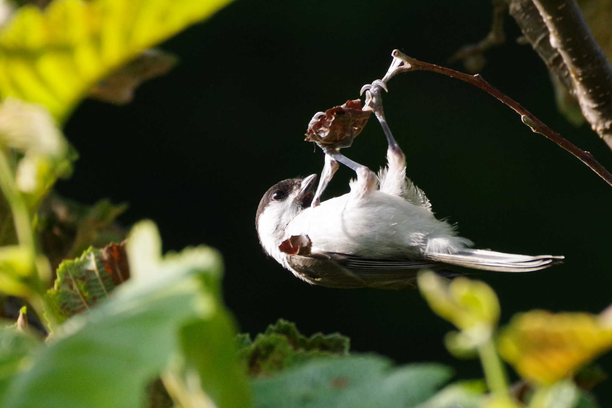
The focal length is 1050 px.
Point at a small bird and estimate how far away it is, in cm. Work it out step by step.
Pixel: (370, 233)
Edges: (255, 218), (561, 257)
Apparent span = √((561 − 255)² + (257 − 218)²) = 308 px
Real span ≈ 11.0 cm
Depth = focal length × real span ÷ apparent span = 1050 × 11.0 ÷ 308 = 37.5 cm
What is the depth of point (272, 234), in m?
0.406
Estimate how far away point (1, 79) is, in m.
0.180
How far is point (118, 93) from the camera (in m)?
0.351
